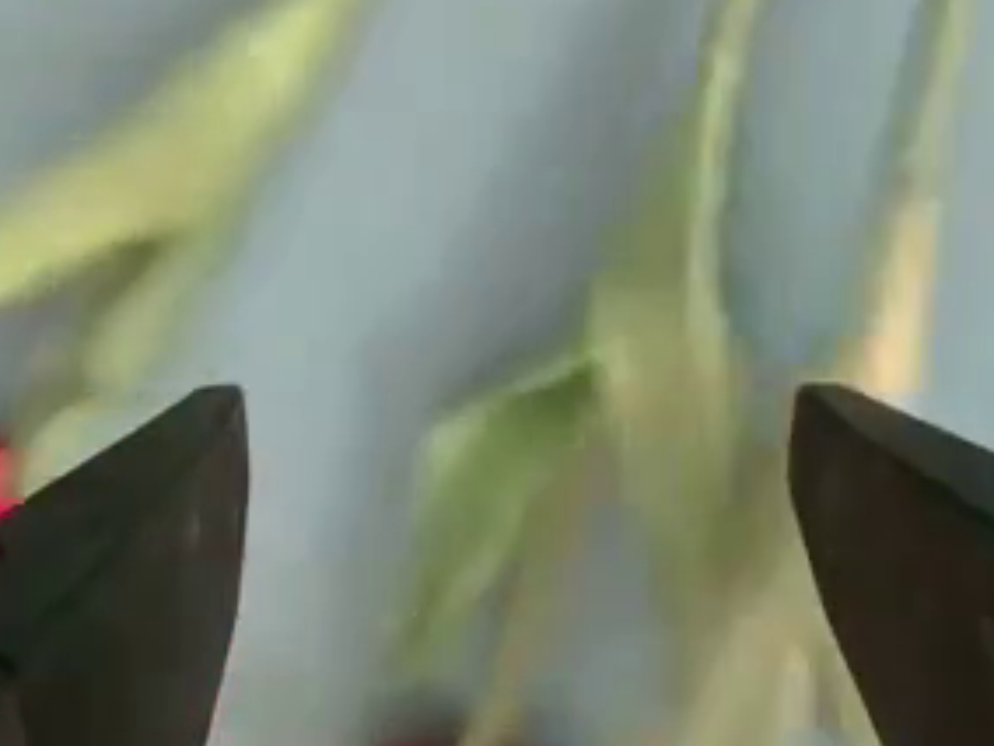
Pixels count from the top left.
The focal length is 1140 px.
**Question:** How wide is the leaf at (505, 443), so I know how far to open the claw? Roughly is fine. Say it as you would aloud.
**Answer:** Two centimetres.

